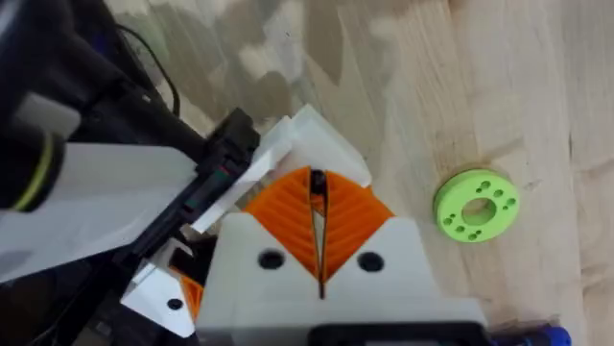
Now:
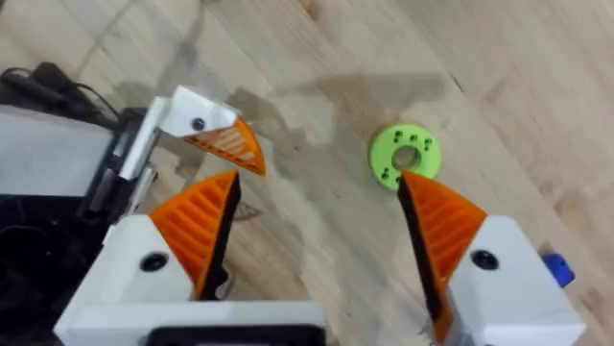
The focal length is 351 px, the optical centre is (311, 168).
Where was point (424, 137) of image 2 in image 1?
[509, 196]
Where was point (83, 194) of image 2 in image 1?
[132, 241]
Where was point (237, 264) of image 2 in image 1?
hidden
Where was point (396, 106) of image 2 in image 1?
[493, 149]
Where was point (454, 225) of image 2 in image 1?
on the gripper
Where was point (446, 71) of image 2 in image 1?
[566, 131]
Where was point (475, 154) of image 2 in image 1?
[543, 221]
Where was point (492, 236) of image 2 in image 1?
on the gripper
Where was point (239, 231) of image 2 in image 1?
hidden
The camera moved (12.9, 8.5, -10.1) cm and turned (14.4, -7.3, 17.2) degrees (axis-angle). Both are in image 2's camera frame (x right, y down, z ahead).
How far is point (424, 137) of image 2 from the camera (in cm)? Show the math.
In image 1: (509, 196)
Lens distortion: small
With the camera's turn undone = (509, 196) rotated by (-14.4, 7.3, -17.2) degrees = (594, 218)
Parallax in x = 594 - 424 = 170 px
Pixels from centre = 594 - 311 = 283 px
Depth = (focal length * move right - pixels from centre * move ahead) / parallax = (351 * 12.9 - 283 * (-10.1)) / 170 = (4527.9 - (-2858.3)) / 170 = 7386.2 / 170 = 43.4 cm
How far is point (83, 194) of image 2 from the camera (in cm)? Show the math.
In image 1: (132, 241)
Lens distortion: small
With the camera's turn undone = (132, 241) rotated by (-14.4, 7.3, -17.2) degrees = (213, 380)
Parallax in y = 380 - 194 = 186 px
Pixels from centre = 380 - 168 = 212 px
Depth = (focal length * move down - pixels from centre * move ahead) / parallax = (351 * 8.5 - 212 * (-10.1)) / 186 = (2983.5 - (-2141.2)) / 186 = 5124.7 / 186 = 27.6 cm
